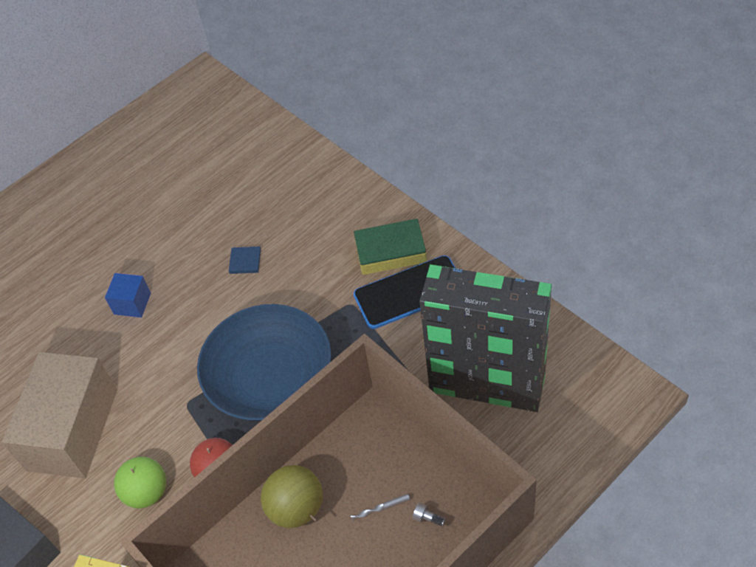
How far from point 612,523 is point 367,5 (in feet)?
5.70

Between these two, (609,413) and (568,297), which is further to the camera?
(568,297)

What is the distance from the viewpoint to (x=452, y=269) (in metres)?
1.28

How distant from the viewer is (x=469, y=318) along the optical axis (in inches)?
49.71

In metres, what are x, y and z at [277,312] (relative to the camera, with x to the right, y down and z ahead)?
(-0.146, 0.042, 1.502)

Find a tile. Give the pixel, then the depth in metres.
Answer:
(244,260), 1.601 metres

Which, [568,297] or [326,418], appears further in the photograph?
[568,297]

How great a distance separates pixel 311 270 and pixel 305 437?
0.30 meters

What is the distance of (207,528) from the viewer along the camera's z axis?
1.34m

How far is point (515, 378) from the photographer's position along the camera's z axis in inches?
53.16

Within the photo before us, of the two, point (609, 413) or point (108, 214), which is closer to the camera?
point (609, 413)

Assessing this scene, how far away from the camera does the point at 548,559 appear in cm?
207.5

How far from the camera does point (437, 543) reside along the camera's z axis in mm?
1312

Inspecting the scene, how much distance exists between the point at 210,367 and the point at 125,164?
47.0 cm

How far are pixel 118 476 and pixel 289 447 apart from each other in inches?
8.88

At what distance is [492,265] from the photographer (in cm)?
156.0

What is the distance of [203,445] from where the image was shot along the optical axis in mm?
1362

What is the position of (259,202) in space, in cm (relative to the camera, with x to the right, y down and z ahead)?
(-19.2, -13.1, 167.6)
